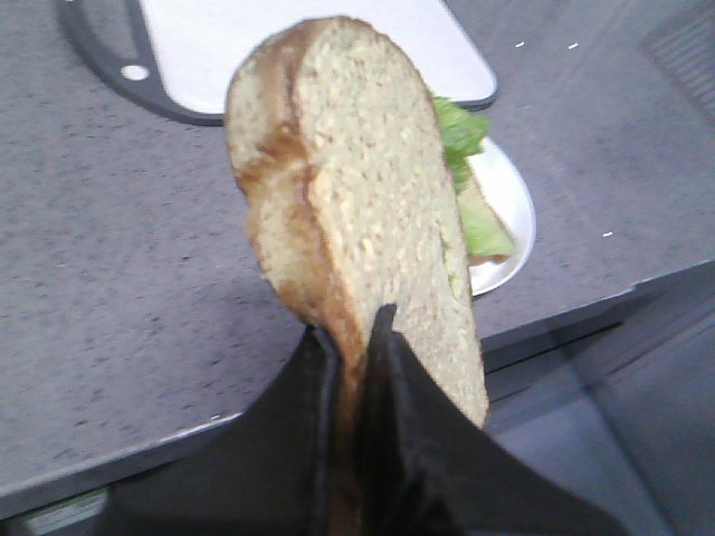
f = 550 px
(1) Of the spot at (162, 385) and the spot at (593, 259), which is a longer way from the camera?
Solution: Probably the spot at (593, 259).
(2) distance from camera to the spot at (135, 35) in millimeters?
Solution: Close to 410 mm.
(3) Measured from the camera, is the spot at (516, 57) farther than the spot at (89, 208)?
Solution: yes
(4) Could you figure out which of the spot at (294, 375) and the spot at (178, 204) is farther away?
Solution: The spot at (178, 204) is deeper.
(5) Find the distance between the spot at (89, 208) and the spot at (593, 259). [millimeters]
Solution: 357 mm or so.
